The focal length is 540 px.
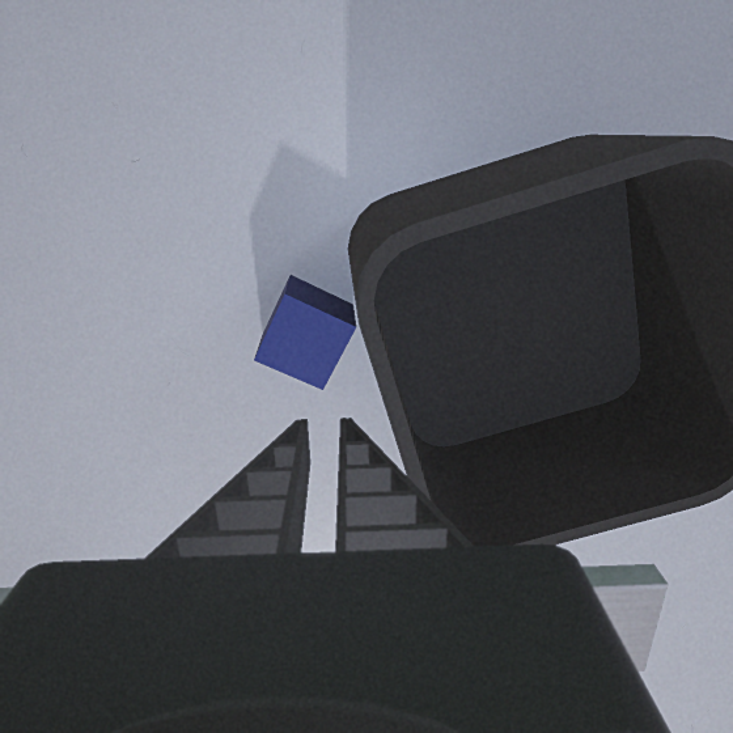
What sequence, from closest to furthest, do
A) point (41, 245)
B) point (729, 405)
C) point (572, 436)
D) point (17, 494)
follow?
point (729, 405)
point (41, 245)
point (572, 436)
point (17, 494)

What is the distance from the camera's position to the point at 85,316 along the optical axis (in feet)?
0.803

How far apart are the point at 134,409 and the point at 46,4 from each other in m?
0.168

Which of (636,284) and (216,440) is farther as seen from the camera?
(216,440)

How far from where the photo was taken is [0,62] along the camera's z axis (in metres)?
0.204

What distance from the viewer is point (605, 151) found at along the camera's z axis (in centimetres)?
17.5

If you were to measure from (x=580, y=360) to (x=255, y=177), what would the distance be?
175 millimetres

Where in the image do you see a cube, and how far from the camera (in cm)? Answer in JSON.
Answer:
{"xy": [306, 333], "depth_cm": 22.1}

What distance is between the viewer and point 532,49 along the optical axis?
213 millimetres

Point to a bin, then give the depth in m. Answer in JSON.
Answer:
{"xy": [558, 334], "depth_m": 0.260}

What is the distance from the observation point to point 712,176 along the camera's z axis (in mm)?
173

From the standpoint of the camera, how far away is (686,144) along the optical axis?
0.155m

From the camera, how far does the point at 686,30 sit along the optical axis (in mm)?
214

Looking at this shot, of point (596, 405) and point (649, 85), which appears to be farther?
point (596, 405)

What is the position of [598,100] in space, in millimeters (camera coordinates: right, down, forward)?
(96, -110, 222)

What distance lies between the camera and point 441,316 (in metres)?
0.252

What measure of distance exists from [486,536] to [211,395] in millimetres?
144

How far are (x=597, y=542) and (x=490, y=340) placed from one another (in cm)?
15.2

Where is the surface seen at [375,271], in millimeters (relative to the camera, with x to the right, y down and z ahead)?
(3, -29, 164)
